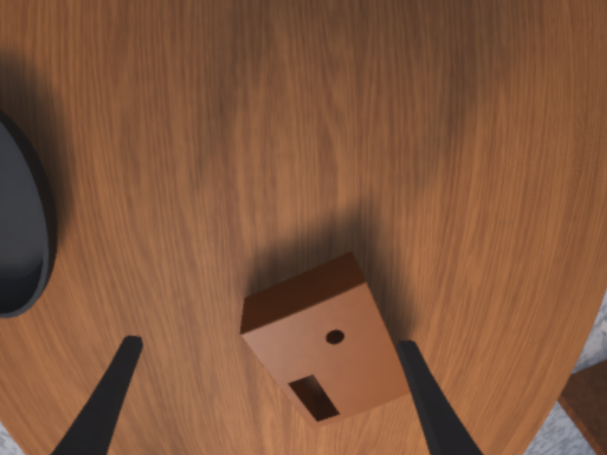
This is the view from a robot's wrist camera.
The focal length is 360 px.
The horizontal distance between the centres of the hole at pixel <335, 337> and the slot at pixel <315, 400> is 4.4 centimeters.
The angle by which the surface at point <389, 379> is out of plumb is 90 deg.
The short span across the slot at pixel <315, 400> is 1.4 centimeters.
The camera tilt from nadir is 22 deg.
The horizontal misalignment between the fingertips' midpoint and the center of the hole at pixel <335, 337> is 3.2 centimeters.
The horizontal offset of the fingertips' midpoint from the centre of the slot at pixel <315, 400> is 6.2 centimeters.
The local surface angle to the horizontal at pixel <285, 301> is 90 deg.
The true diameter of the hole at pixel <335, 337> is 0.9 centimeters.
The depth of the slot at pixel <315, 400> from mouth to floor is 1.8 centimeters.
